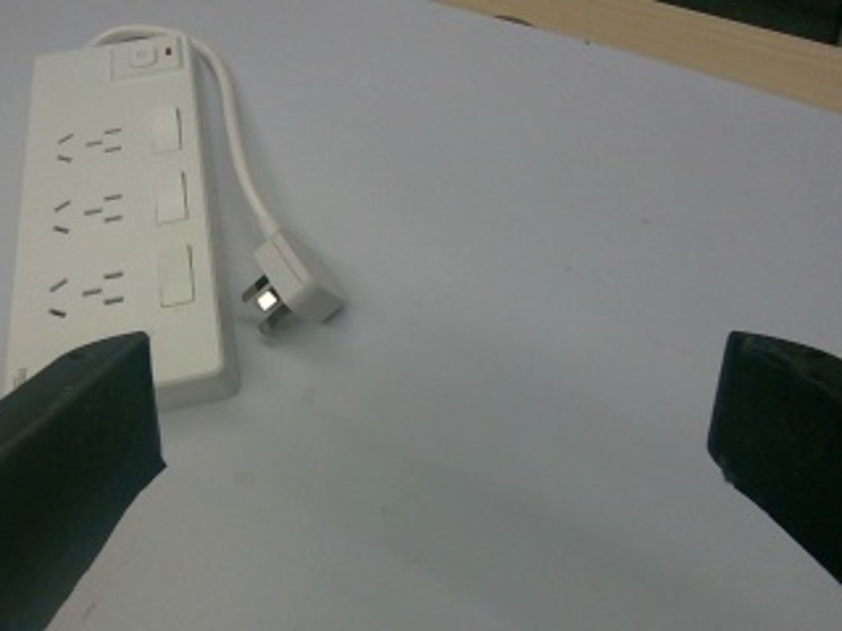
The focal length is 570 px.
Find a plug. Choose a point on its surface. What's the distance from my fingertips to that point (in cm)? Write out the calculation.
Where the fingertips would meet: pixel (423, 348), depth: about 11.2 cm
Plug: pixel (296, 287), depth: about 23.0 cm
Ahead = object depth - fingertip depth = 23.0 - 11.2 = 11.8 cm
Right of the fingertips: about -4.2 cm
Down from the fingertips: about -1.7 cm
Distance = sqrt(ahead^2 + right^2 + down^2) = sqrt(11.8^2 + (-4.2)^2 + (-1.7)^2) = 12.6 cm
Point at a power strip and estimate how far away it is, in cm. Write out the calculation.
Location: (117, 258)
Edge pixels: (22, 220), (214, 220)
Apparent size = 214 - 22 = 192 px
True size: about 9.0 cm
Depth = focal length * true size / apparent size = 570 * 9.0 / 192 = 26.7 cm
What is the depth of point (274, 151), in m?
0.31
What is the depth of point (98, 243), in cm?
25.3
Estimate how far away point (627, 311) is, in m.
0.26
